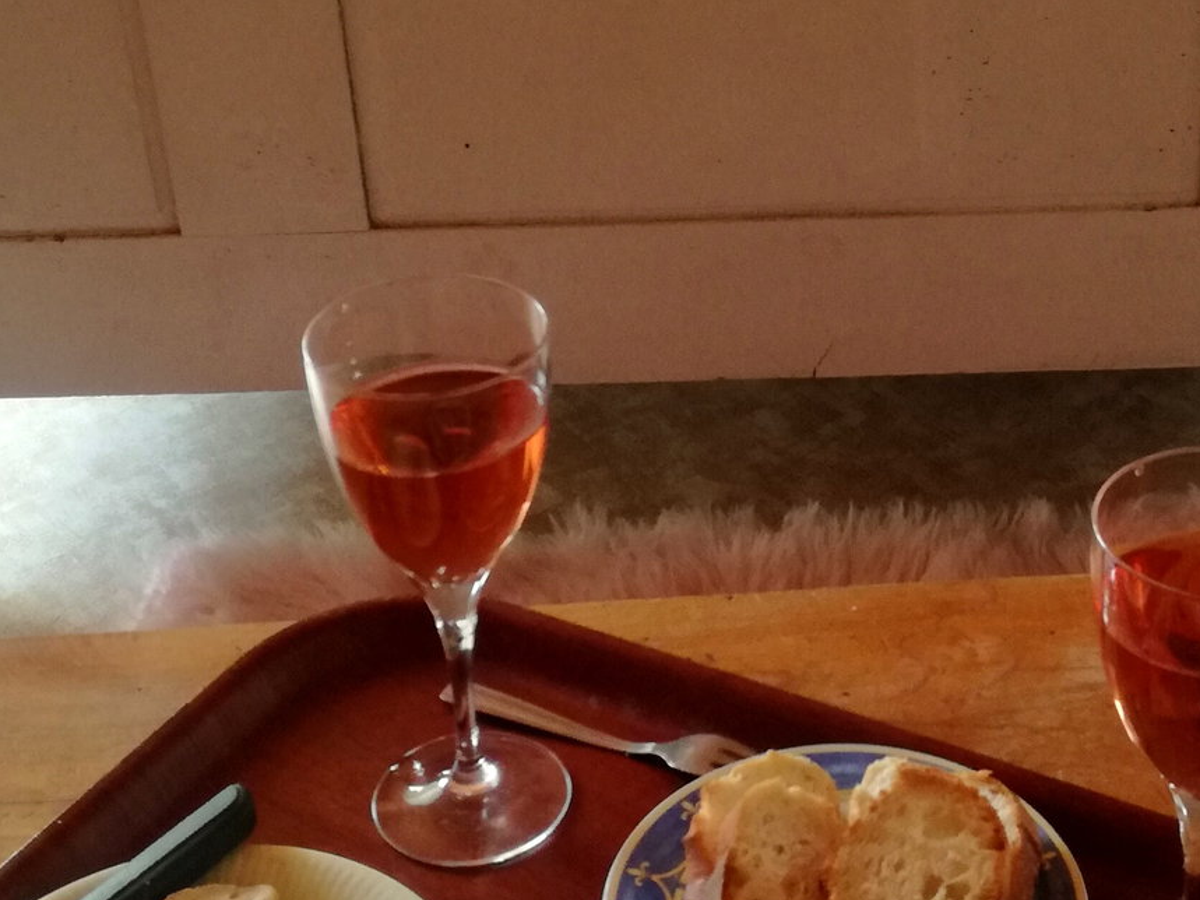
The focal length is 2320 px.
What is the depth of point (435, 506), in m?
0.747
